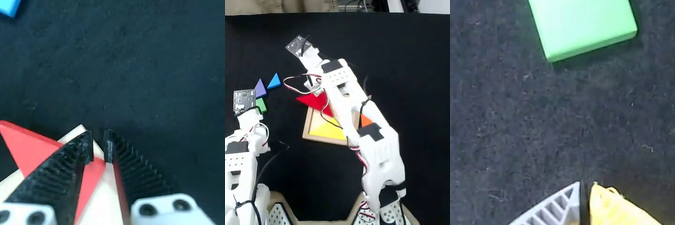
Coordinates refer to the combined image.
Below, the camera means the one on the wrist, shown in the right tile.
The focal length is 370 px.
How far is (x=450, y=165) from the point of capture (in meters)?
0.166

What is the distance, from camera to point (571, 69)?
0.533 ft

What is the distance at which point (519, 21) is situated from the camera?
0.557ft

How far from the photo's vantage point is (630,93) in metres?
0.157

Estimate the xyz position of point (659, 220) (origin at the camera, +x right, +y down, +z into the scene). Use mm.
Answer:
(40, 44, 147)

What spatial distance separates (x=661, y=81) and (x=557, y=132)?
4.9 centimetres

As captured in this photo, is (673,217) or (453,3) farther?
(453,3)

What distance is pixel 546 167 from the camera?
0.159 meters

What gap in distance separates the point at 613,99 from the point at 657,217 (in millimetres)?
53

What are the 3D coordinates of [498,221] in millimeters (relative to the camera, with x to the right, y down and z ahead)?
(-27, 46, 159)

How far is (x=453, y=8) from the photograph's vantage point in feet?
0.577

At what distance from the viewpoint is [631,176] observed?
15.2 cm

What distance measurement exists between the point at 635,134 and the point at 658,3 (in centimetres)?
5.8

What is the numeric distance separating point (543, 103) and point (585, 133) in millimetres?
22

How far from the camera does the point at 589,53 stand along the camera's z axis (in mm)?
161
